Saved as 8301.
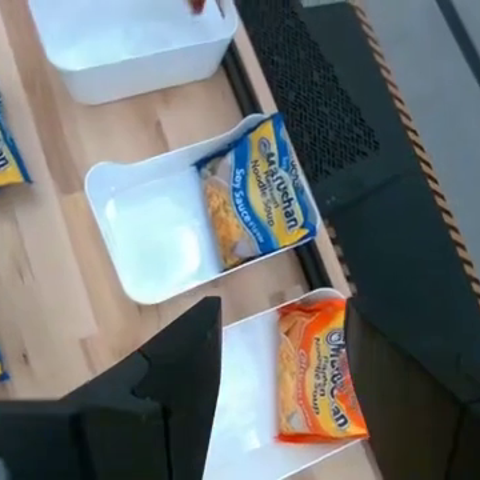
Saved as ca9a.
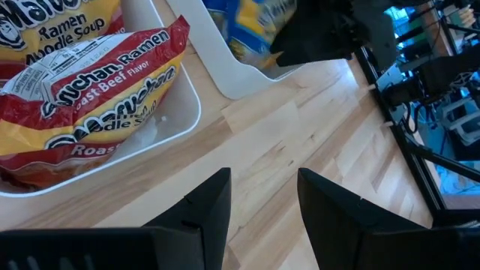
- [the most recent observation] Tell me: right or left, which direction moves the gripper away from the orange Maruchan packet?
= right
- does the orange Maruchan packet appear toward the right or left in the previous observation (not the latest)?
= right
